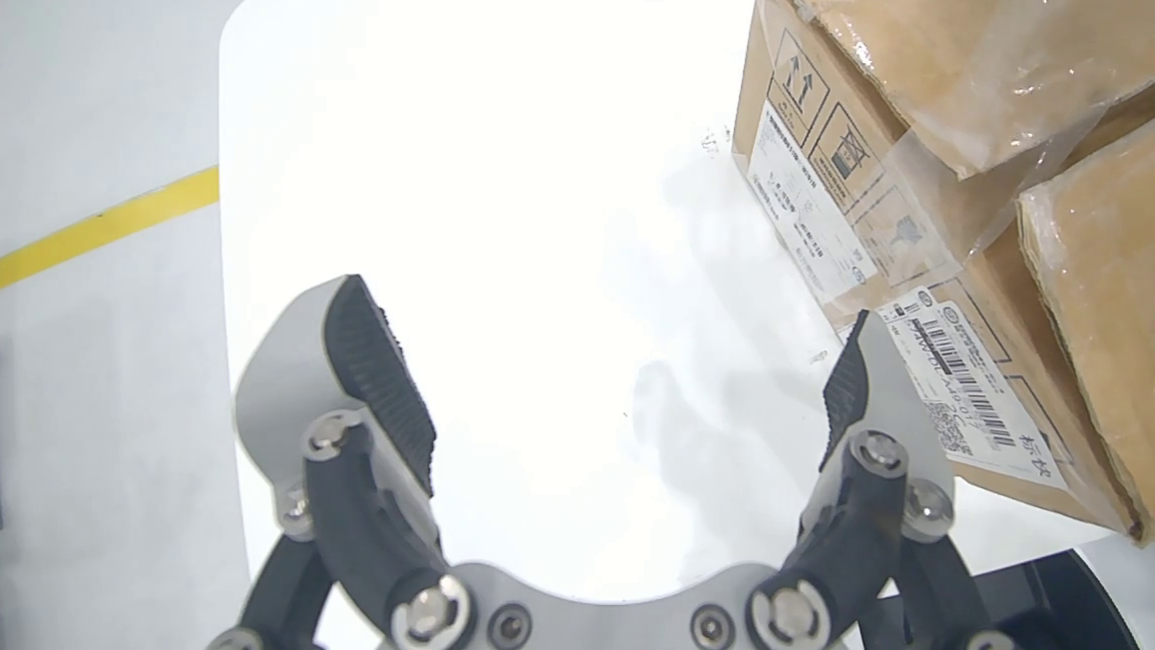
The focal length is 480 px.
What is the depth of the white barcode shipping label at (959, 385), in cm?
20.4
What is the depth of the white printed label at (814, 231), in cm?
26.4
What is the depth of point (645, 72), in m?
0.360
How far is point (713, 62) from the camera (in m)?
0.354
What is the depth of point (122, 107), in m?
1.194
